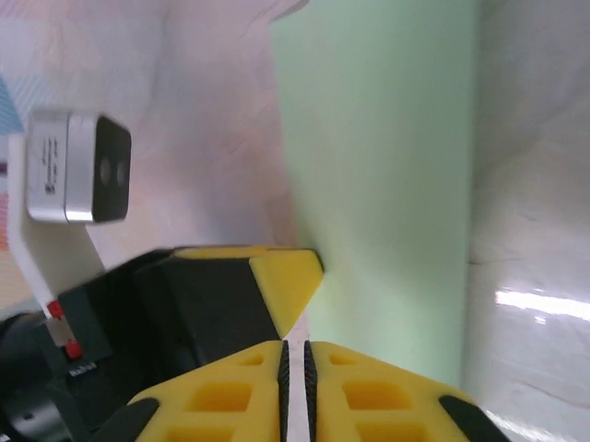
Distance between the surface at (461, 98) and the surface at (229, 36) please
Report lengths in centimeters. Roughly 10.8 centimeters.
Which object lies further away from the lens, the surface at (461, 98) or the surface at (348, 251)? The surface at (348, 251).
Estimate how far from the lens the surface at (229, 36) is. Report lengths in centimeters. Roughly 16.3 centimeters.
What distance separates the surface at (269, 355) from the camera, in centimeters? Roughly 7.9 centimeters.
